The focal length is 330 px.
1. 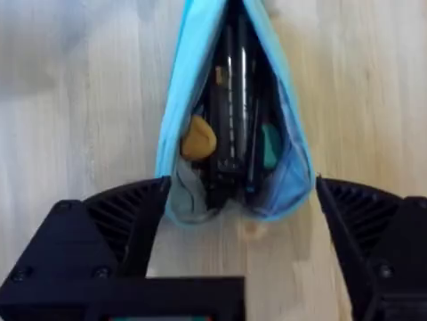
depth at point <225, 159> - 0.289 m
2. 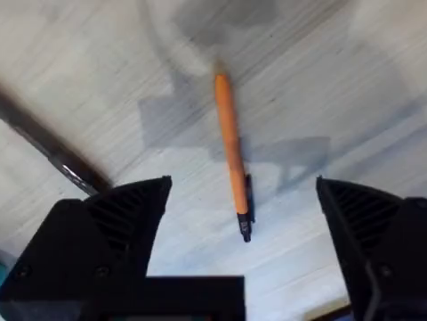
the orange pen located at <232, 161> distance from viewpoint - 0.243 m
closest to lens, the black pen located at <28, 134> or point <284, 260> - The black pen located at <28, 134>
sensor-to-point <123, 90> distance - 0.231 m
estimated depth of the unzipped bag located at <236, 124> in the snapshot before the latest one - 0.288 m
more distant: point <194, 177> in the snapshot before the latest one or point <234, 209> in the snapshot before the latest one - Point <234, 209> in the snapshot before the latest one
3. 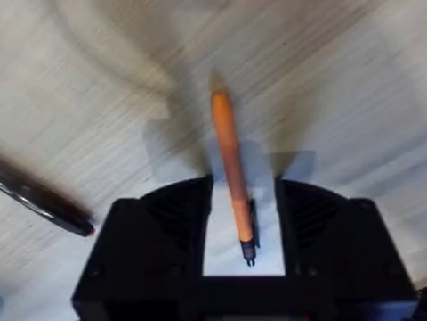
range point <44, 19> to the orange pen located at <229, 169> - 0.117 m
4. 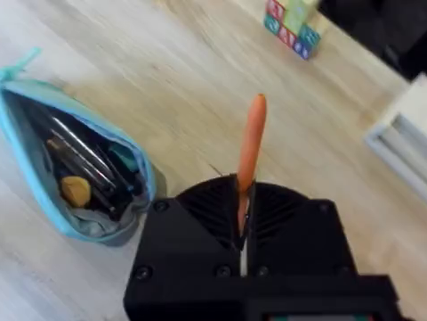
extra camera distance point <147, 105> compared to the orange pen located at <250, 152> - 0.279 m
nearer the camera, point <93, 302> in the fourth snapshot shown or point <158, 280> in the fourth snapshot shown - Point <158, 280> in the fourth snapshot shown
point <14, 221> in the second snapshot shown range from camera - 0.309 m
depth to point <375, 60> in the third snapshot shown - 0.157 m
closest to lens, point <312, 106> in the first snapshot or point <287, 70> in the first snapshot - Point <287, 70> in the first snapshot
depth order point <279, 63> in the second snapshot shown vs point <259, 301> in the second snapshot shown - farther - Point <259, 301> in the second snapshot shown
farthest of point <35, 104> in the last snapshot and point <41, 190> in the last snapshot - Point <35, 104> in the last snapshot
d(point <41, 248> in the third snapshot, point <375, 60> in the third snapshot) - 0.263 m
